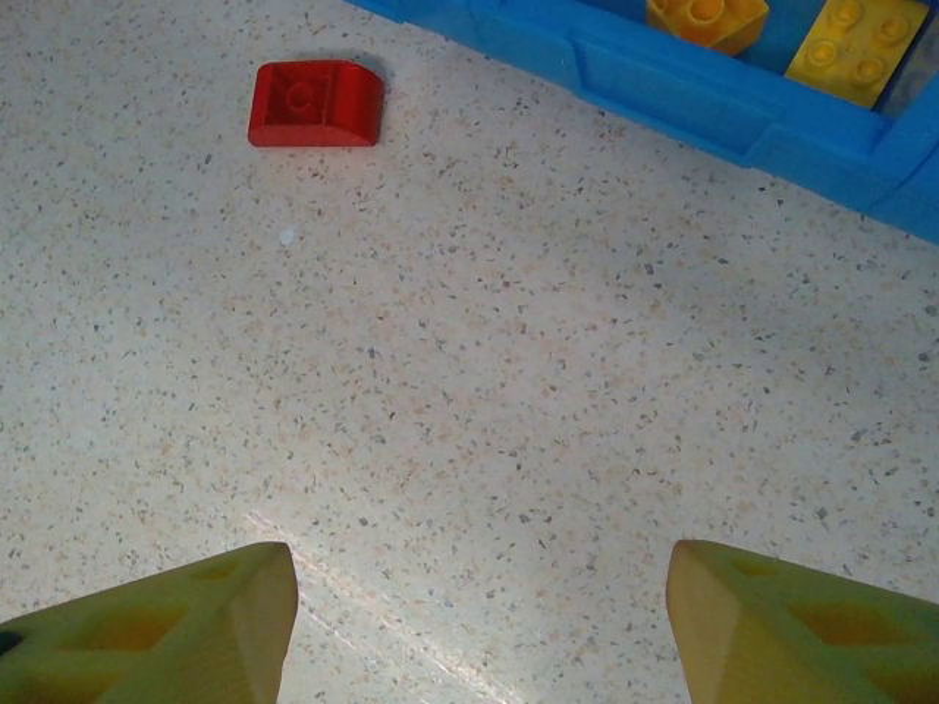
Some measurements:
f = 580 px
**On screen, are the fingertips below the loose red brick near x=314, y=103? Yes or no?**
Yes.

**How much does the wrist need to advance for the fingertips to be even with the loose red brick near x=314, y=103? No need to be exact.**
The loose red brick near x=314, y=103: 8 in.

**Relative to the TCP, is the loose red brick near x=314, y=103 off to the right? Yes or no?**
No

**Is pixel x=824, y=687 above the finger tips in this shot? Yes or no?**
No.

